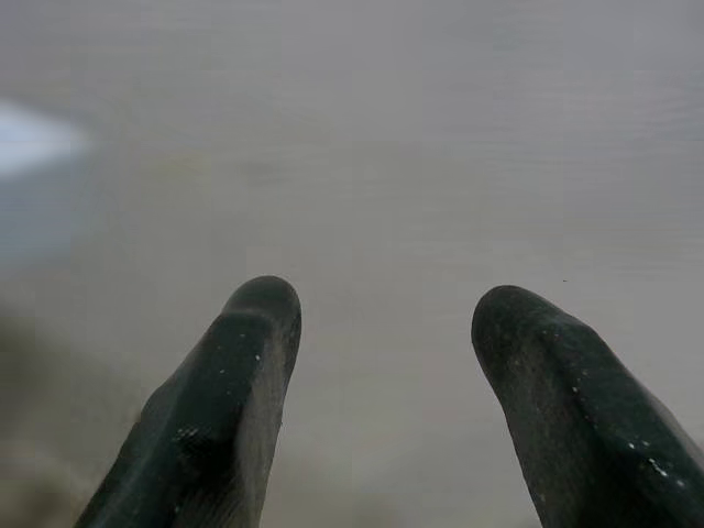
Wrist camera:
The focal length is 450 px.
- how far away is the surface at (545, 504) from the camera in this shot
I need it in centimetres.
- About 7.3 cm from the camera.
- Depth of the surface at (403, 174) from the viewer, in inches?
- 9.0 in from the camera.
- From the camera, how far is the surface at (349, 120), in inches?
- Estimated at 8.7 in.
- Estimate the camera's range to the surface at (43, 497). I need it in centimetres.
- Approximately 87.6 cm.
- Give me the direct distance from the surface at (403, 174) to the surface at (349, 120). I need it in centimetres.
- Estimated: 3.8 cm.
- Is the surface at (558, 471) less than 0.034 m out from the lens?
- no
